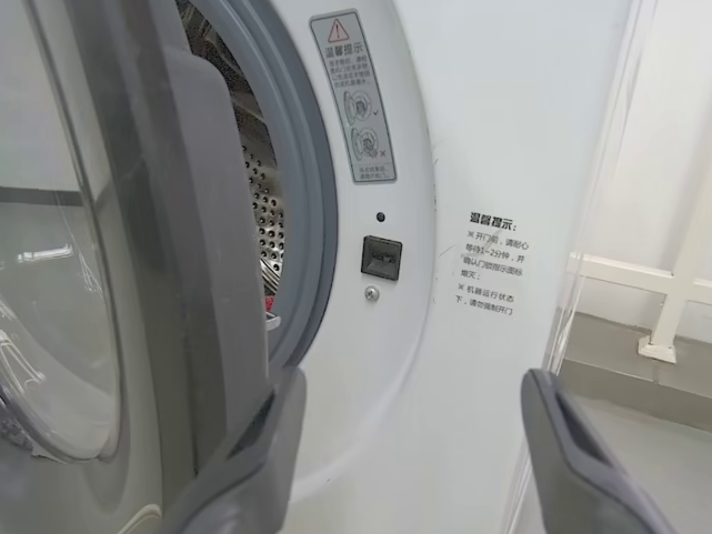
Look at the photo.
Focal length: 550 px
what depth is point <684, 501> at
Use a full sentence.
From the viewpoint of this photo, point <684, 501> is 29.7 inches away.
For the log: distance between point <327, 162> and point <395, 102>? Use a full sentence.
Point <327, 162> and point <395, 102> are 2.0 inches apart.
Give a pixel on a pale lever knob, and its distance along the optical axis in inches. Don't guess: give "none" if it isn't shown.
none
